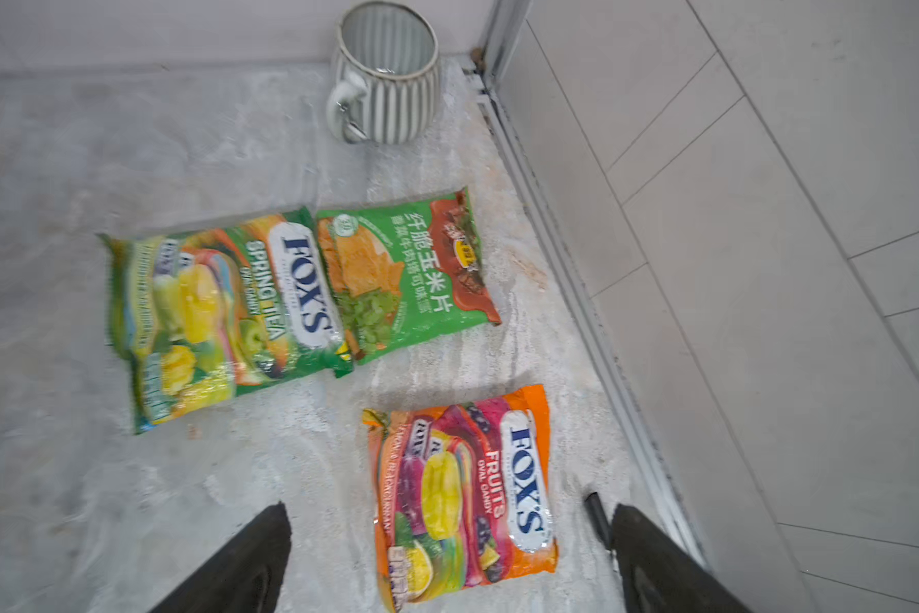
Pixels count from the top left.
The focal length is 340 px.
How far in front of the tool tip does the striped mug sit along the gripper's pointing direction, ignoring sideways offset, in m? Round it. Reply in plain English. 0.28 m or so.
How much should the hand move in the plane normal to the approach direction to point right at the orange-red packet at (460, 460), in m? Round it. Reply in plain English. It's 0.01 m to the right and 0.11 m down in the gripper's frame.
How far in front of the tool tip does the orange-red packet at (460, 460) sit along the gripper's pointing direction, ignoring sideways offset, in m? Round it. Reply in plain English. 0.13 m or so.
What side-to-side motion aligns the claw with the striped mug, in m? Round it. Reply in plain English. Just about 0.05 m to the left.
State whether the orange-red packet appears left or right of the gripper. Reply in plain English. Right, judging by the image.
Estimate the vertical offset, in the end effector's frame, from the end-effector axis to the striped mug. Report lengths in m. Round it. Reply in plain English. That's 0.12 m up, gripper frame.
